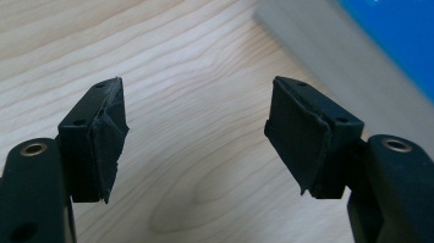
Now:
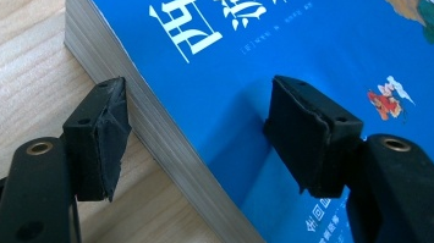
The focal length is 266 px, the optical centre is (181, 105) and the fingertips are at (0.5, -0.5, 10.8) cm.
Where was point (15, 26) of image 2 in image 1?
[220, 4]
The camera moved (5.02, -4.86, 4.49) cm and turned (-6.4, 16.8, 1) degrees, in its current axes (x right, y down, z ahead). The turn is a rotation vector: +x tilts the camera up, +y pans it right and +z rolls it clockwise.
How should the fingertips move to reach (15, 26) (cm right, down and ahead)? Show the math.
Match in image 1: (220, 4)
Lens distortion: small
Corrected for the turn = (220, 4) rotated by (6.4, -16.8, -1) degrees = (139, -32)
Shift in x = 139 - 15 = 124 px
Pixels from centre = 139 - 181 = -42 px
Depth = (focal length * move right - pixels from centre * move ahead) / shift = (266 * 5.02 - (-42) * 4.49) / 124 = (1335.32 - (-188.58)) / 124 = 1523.9 / 124 = 12.3 cm
Right of the camera = (x - centre x) * depth / focal length = (15 - 181) * 12.3 / 266 = -7.7 cm
Down from the camera = (y - centre y) * depth / focal length = (26 - 105) * 12.3 / 266 = -3.7 cm
Offset = (right, down, depth) - fingertips = (-7.7, -3.7, 12.3) - (0.5, -0.5, 10.8) = (-8.2, -3.2, 1.5) cm
Between the fingers? no
